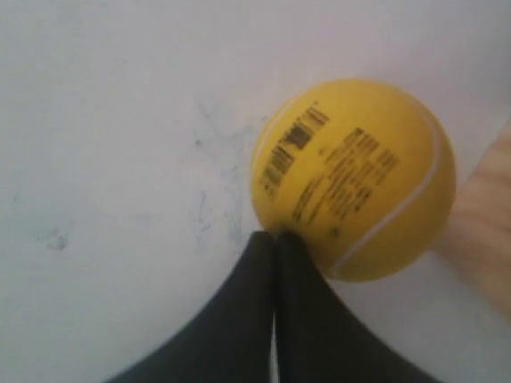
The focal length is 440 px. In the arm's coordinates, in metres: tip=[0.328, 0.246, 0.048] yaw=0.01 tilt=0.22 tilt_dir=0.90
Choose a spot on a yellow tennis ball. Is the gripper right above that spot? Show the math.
Yellow tennis ball: at (354, 173)
Going straight down, the gripper lands at: (259, 220)
Offset right in the image ≈ 0.020 m
Offset up in the image ≈ 0.027 m
Image right, in the arm's axes = (cos(yaw), sin(yaw)) = (cos(0.01), sin(0.01)) = (1.000, 0.010)
Image up, in the arm's axes = (-sin(yaw), cos(yaw)) = (-0.010, 1.000)
Move = offset right * image right + offset up * image up = 0.020 * (1.000, 0.010) + 0.027 * (-0.010, 1.000) = (0.020, 0.027) m
Goal = tip + move = (0.328, 0.246) + (0.020, 0.027) = (0.348, 0.273) m
Distance to move = sqrt(0.020^2 + 0.027^2) = 0.034 m
Lined up (within 0.02 m)? 0.034 >= 0.02, so no
